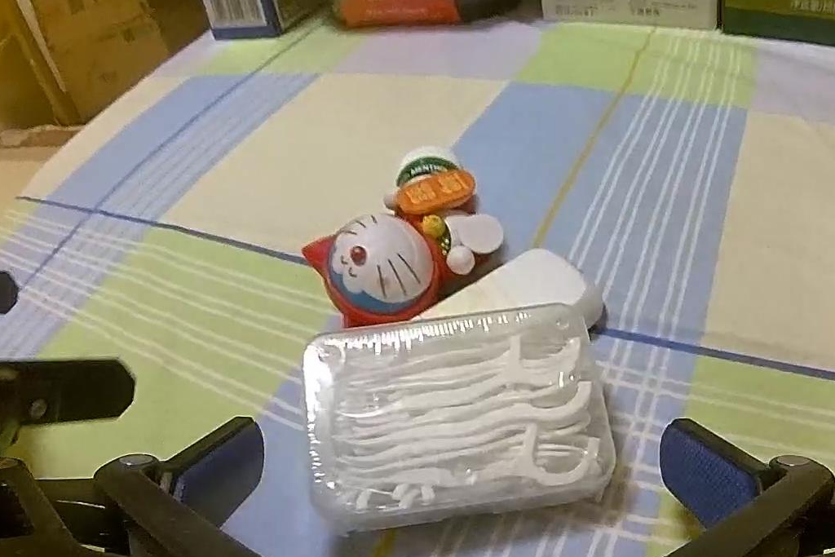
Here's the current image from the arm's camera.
What's the actual width across the floss box near (x=444, y=417), in inches? Round it. Number only. 2
Guess the length of the floss box near (x=444, y=417). Answer in inches. Round it. Number only. 3
What distance is the cardboard box near (x=112, y=19) from the camera at, in inches? Round it. Number only. 37
What is the depth value of the floss box near (x=444, y=417), in inches? Round it. Number only. 6
